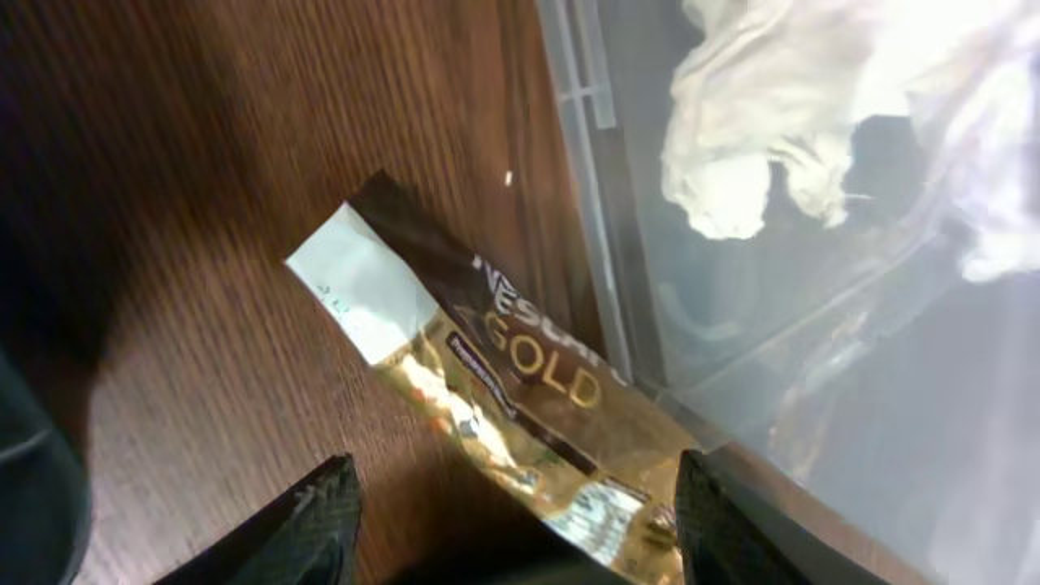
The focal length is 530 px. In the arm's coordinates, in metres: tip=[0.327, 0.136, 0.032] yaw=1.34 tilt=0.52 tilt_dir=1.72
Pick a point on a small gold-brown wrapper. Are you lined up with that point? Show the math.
Small gold-brown wrapper: pixel (486, 390)
Where the gripper would land: (484, 443)
Offset right in the picture ≈ 0.000 m
Offset up in the picture ≈ 0.011 m
Picture right, in the arm's axes = (cos(yaw), sin(yaw)) = (cos(1.34), sin(1.34)) = (0.229, 0.973)
Picture up, in the arm's axes = (-sin(yaw), cos(yaw)) = (-0.973, 0.229)
Move = offset right × picture right + offset up × picture up = 0.000 × (0.229, 0.973) + 0.011 × (-0.973, 0.229) = (-0.011, 0.003) m
New position = tip + move = (0.327, 0.136) + (-0.011, 0.003) = (0.316, 0.139) m
Length of the move = √((-0.011)² + 0.003²) = 0.011 m
Lined up (within 0.02 m)? 0.011 < 0.02, so yes
